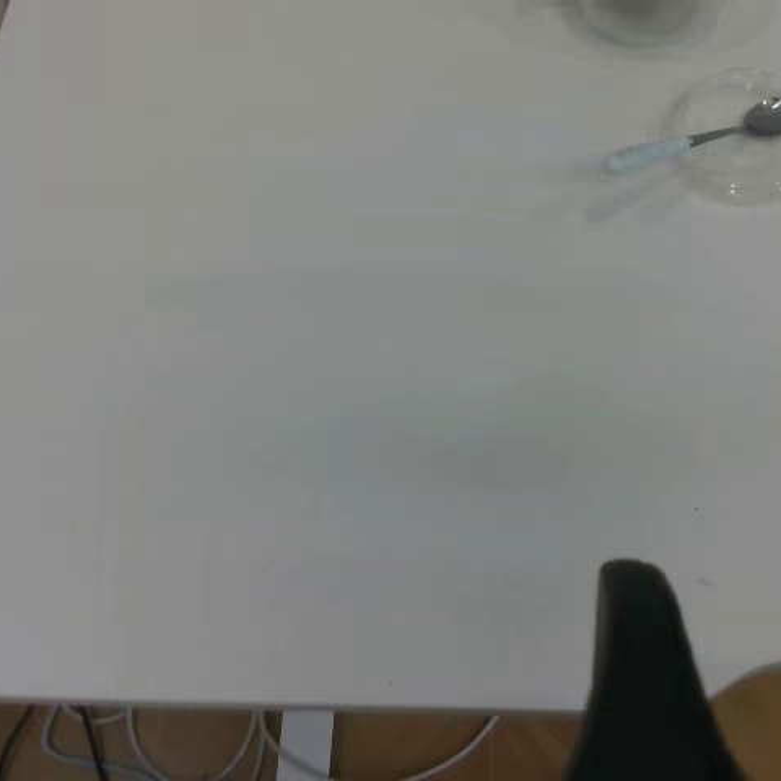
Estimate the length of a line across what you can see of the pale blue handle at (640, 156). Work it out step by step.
True size ≈ 5.1 cm
Edge pixels: (606, 168), (689, 140)
Apparent size = √((689 − 606)² + (168 − 140)²) = 88 px
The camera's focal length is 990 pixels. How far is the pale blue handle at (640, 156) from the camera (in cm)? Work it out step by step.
Distance = focal length × true size ÷ apparent size = 990 × 5.1 ÷ 88 = 57.4 cm
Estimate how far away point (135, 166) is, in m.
0.57
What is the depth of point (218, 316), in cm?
53.1
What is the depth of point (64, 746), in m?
1.33
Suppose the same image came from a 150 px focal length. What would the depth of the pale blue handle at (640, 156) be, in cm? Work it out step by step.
Distance = focal length × true size ÷ apparent size = 150 × 5.1 ÷ 88 = 8.7 cm
